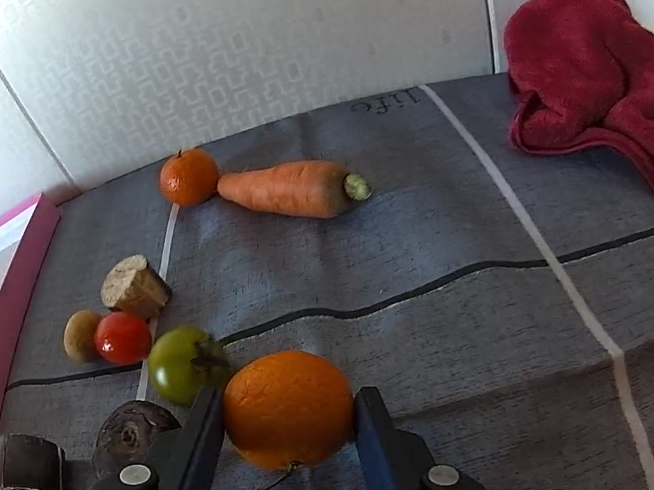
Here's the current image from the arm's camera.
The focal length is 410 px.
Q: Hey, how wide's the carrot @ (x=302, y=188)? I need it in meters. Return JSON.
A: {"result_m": 0.028}
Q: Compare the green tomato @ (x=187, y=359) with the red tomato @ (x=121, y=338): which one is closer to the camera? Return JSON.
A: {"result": "green tomato"}
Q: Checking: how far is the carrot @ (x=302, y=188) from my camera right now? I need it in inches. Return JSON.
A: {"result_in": 7.9}
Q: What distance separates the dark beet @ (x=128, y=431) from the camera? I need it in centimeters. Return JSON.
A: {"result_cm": 14.0}
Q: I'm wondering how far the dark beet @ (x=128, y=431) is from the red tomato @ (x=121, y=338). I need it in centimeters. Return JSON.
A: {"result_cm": 5.3}
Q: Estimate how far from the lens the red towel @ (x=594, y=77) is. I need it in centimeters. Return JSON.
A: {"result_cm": 17.1}
